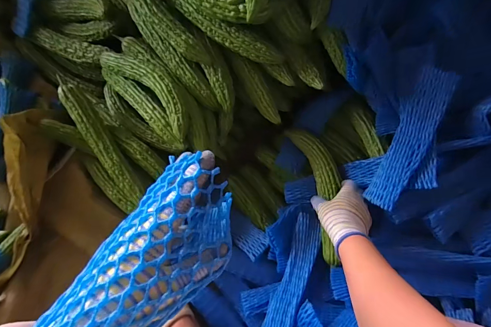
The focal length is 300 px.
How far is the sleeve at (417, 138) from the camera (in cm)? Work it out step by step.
Endpoints: (448, 72), (390, 211)
Physical size ≈ 24.8 cm
Size in pixels = √((448 − 390)² + (211 − 72)²) = 151 px
Depth = focal length × physical size / size in pixels = 300 × 24.8 / 151 = 49.3 cm
